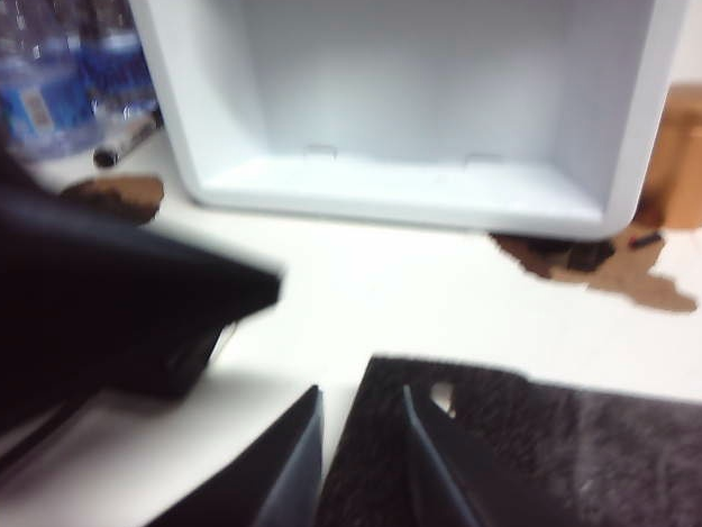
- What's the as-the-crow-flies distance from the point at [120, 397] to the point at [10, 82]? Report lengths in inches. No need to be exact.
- That's roughly 12 inches.
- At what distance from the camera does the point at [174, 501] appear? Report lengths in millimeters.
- 69 millimeters from the camera.
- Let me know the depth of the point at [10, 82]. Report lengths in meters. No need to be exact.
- It's roughly 0.39 meters from the lens.
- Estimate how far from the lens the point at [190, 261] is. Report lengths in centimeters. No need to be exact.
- 11 centimeters or so.
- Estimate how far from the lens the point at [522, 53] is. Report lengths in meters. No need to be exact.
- 0.26 meters, roughly.
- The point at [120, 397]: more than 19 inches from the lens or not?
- No.
